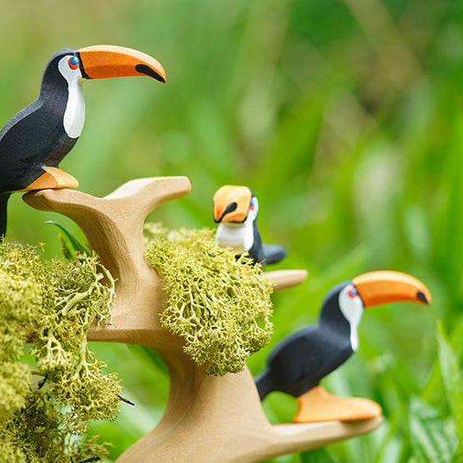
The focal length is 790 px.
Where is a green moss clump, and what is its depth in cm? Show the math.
Pixel: (211, 297)
Endpoints: (154, 224), (247, 355)
Size in the image = √((247 − 154)² + (355 − 224)²) = 161 px
Actual size ≈ 6.1 cm
Distance from the camera = focal length × actual size / size in the image = 790 × 6.1 / 161 = 29.9 cm
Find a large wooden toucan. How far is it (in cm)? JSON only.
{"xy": [47, 131], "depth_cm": 29.1}
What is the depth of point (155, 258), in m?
0.32
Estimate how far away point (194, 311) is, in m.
0.29
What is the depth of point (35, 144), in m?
0.29
